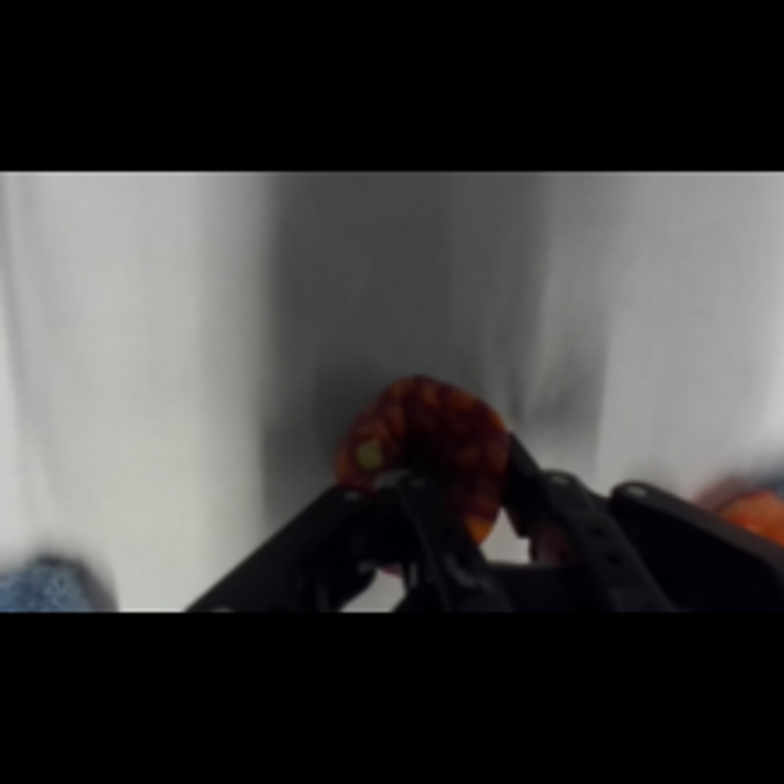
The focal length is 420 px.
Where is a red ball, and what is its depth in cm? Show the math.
Position in the image: (425, 446)
Edges: (360, 419), (502, 477)
Span in pixels = √((502 - 360)² + (477 - 419)²) = 153 px
True span ≈ 5.0 cm
Distance from the camera = focal length × true span / span in pixels = 420 × 5.0 / 153 = 13.7 cm
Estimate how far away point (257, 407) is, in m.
0.170
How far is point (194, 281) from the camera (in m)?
0.160
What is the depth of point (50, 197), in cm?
15.1
